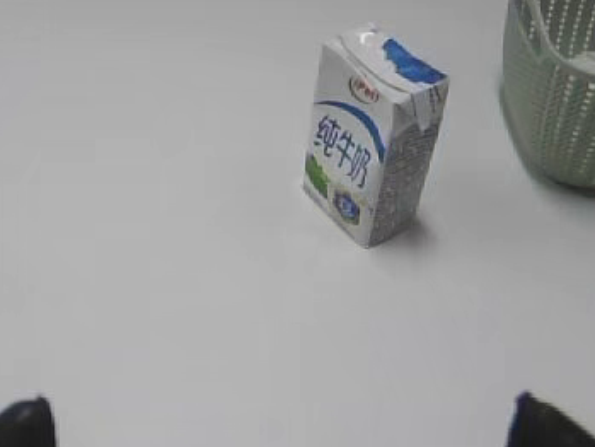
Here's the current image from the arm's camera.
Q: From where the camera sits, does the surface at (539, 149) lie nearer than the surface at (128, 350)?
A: No
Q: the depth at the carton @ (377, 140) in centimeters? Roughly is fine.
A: 44cm
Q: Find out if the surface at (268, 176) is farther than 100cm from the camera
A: No
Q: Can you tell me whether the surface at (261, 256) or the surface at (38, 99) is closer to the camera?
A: The surface at (261, 256)
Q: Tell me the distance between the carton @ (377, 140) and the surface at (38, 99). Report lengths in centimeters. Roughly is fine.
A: 26cm
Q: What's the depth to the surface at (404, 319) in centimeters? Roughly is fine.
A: 45cm
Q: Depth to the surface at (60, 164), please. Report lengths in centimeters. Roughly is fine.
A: 52cm
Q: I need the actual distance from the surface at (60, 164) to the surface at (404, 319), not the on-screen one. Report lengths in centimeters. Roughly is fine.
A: 24cm
